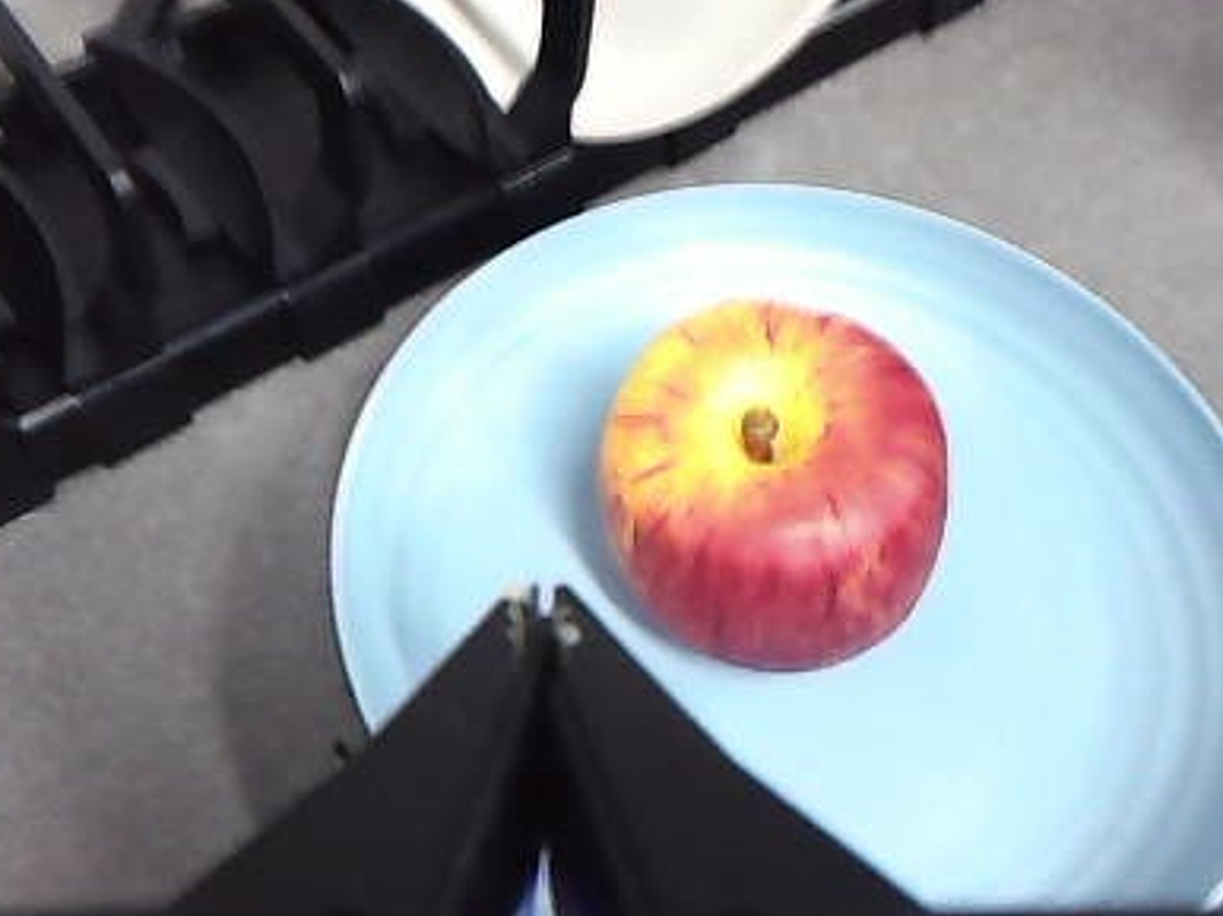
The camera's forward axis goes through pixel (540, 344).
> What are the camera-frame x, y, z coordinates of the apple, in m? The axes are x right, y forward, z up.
[0.046, 0.281, -0.020]
